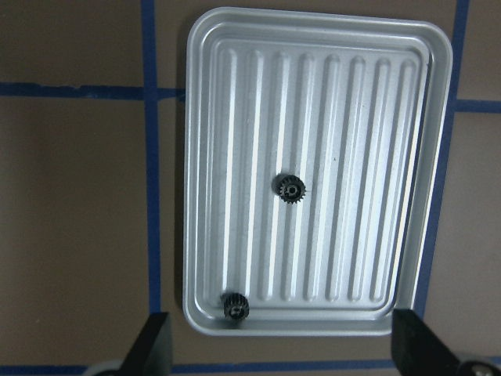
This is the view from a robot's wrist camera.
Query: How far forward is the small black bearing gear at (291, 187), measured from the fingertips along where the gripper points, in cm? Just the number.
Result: 13.8
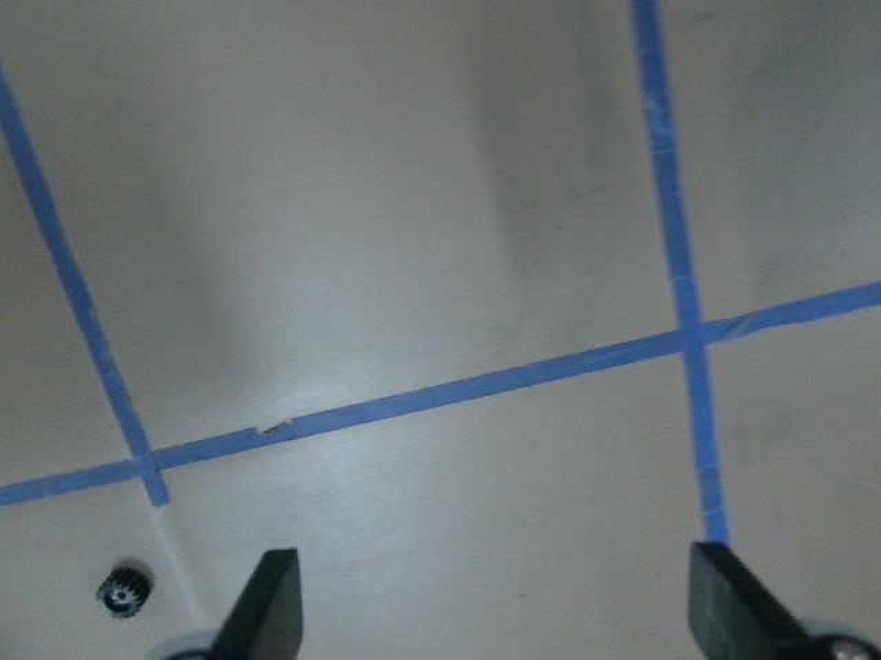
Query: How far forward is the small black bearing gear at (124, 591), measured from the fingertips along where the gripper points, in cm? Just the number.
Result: 13.8
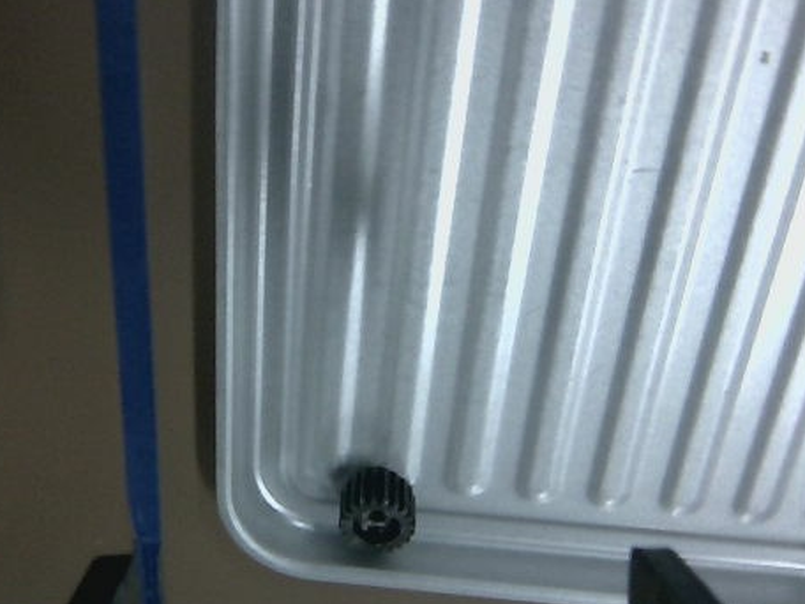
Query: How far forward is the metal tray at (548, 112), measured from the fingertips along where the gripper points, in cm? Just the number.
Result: 4.0
